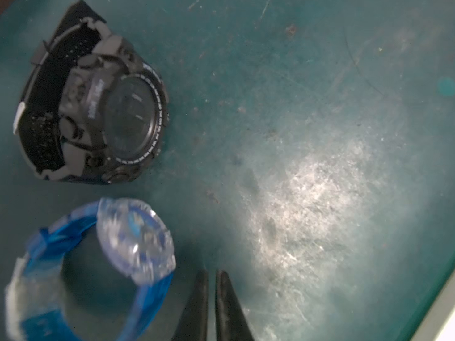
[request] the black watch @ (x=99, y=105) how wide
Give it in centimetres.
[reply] 7.4 cm.
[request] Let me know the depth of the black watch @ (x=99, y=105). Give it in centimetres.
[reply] 7.4 cm.
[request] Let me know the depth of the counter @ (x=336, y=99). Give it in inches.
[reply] 4.6 in.
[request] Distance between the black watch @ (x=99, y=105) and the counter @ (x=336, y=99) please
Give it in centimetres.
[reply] 12.0 cm.
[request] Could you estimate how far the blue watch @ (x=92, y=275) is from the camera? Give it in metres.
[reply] 0.114 m.
